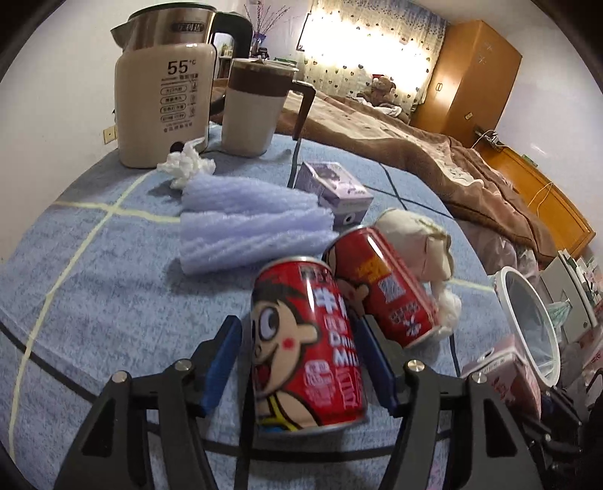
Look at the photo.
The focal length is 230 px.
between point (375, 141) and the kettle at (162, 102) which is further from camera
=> Point (375, 141)
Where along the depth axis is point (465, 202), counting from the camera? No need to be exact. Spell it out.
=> Fifty-three centimetres
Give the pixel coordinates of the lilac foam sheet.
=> (249, 226)
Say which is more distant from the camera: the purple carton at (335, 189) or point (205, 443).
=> The purple carton at (335, 189)
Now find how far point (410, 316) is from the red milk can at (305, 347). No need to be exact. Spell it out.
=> Six centimetres
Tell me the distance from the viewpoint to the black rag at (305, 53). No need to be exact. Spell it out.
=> No black rag visible
